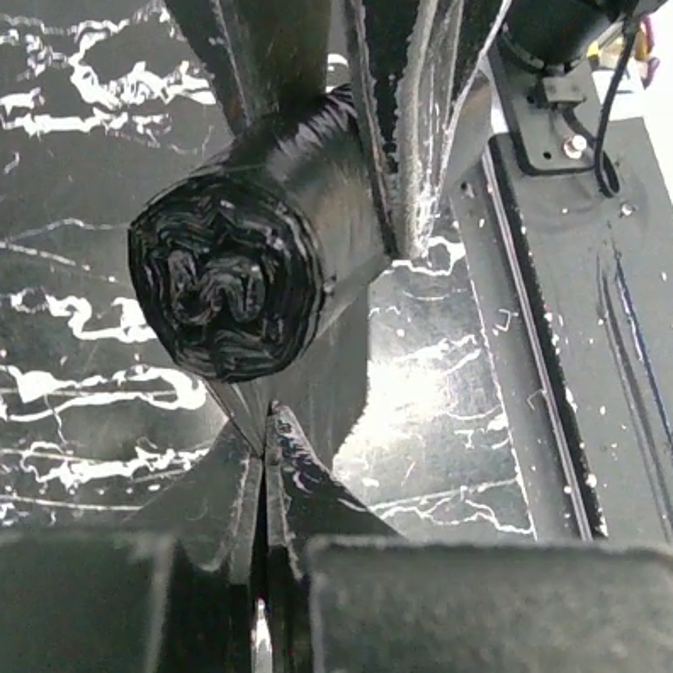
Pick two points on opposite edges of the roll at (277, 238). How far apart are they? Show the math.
Real span: about 4.1 cm
Edges: (155, 332), (366, 171)
Span in the image = sqrt((366 - 155)^2 + (332 - 171)^2) = 265 px
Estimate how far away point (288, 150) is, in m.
0.09
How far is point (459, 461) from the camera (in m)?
0.37
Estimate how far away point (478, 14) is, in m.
0.12
